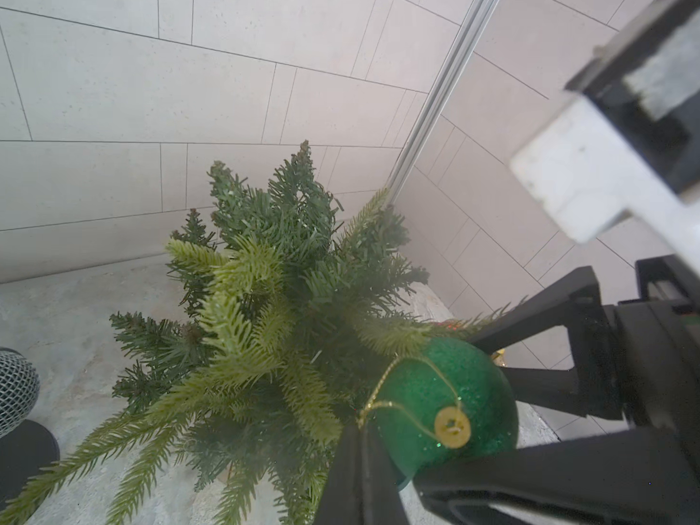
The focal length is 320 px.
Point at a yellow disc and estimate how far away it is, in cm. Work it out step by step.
Pixel: (451, 422)
Edge pixels: (434, 427), (470, 427)
Size in the image = 470 − 434 = 36 px
Physical size ≈ 1.3 cm
Distance = focal length × physical size ÷ size in the image = 320 × 1.3 ÷ 36 = 11.6 cm
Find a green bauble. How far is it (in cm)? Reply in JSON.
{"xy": [413, 388], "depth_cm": 13.0}
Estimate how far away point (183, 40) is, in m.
0.398
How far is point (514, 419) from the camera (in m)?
0.127
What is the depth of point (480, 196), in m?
0.725
